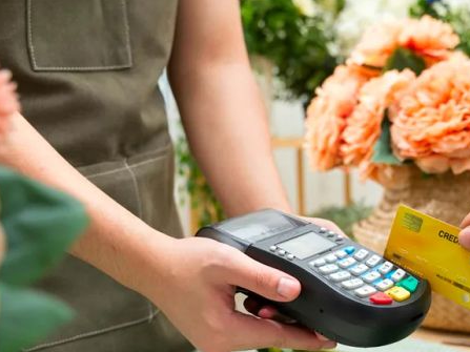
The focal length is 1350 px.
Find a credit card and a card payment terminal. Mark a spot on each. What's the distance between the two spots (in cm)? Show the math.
Credit card: pixel (437, 255), depth ≈ 99.8 cm
Card payment terminal: pixel (331, 278), depth ≈ 92.5 cm
Offset across the image ≈ 8.3 cm
Depth offset = 99.8 - 92.5 = 7.3 cm
Total distance = √(offset across the image² + depth offset²) = √(8.3² + 7.3²) = 11.1 cm
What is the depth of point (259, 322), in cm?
96.4
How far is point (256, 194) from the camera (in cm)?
122.9
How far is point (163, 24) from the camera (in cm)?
122.0
